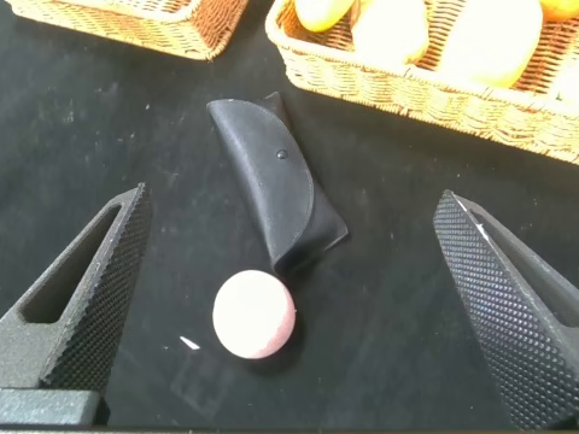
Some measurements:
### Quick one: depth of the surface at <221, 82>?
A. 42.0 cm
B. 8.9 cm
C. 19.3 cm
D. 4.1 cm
A

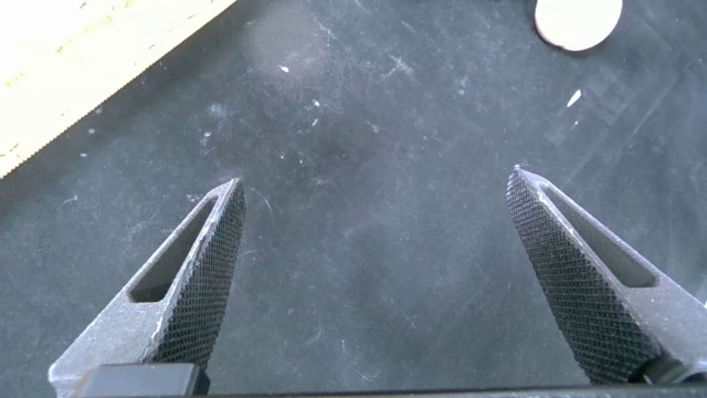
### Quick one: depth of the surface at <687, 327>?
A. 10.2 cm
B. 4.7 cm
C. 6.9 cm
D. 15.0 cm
C

